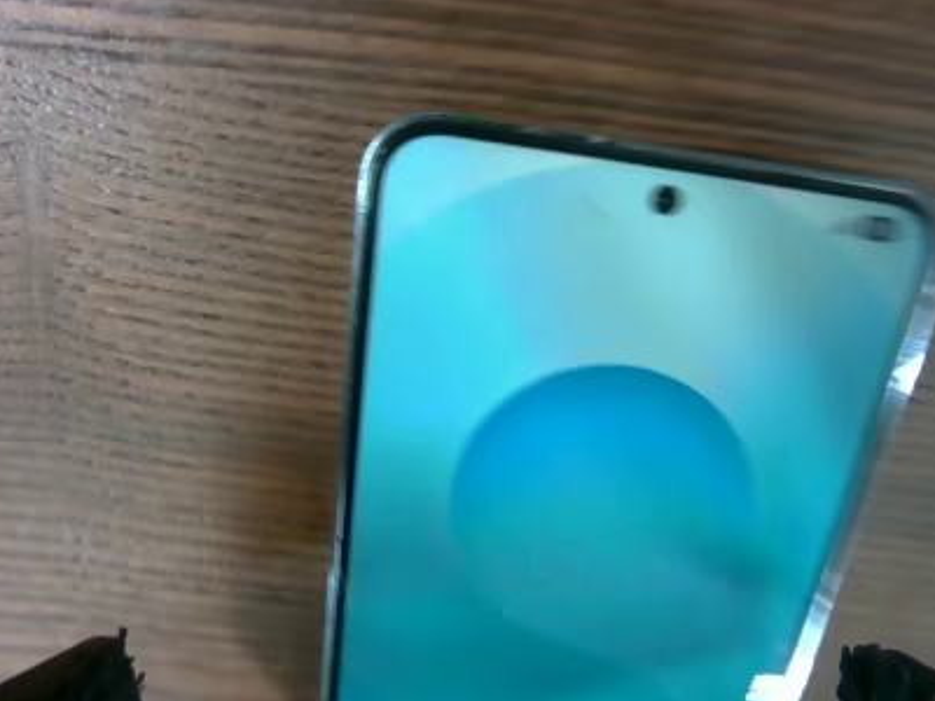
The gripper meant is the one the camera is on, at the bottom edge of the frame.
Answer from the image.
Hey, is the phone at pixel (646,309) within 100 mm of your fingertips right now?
Yes.
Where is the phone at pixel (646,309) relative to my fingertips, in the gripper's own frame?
19 mm right / 42 mm up / 21 mm forward.
